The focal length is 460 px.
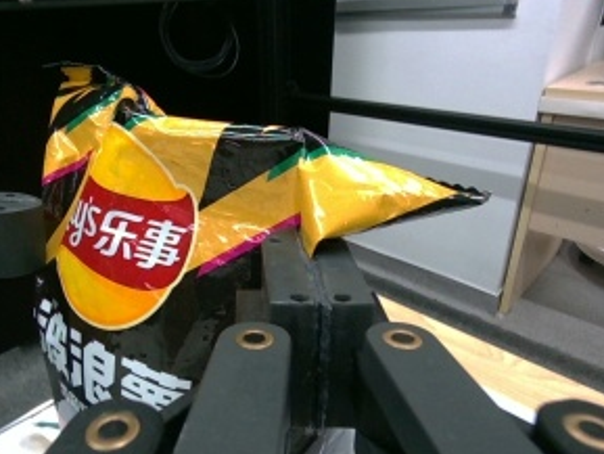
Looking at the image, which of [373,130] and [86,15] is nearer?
[86,15]

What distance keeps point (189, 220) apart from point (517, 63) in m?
1.374

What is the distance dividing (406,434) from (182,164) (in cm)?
11.0

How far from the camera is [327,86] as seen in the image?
140.0 centimetres

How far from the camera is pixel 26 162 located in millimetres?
1130

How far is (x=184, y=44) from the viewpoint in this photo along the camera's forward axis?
4.512ft

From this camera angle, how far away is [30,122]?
3.640 feet

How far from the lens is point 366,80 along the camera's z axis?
158.9 cm

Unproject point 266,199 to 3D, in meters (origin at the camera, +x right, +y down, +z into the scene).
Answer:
(-0.010, -0.008, 0.131)

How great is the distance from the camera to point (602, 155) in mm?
1263

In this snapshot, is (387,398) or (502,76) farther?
(502,76)

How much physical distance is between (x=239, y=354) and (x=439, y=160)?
5.052ft

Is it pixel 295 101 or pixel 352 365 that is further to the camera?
pixel 295 101

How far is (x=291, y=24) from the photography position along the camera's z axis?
139.5cm

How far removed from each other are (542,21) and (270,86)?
74.8 cm

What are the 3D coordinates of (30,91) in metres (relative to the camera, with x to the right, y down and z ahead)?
(-0.685, -0.344, 1.089)

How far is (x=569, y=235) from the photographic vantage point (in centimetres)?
138.3

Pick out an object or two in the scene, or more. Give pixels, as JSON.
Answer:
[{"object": "chip bag", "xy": [151, 258]}]
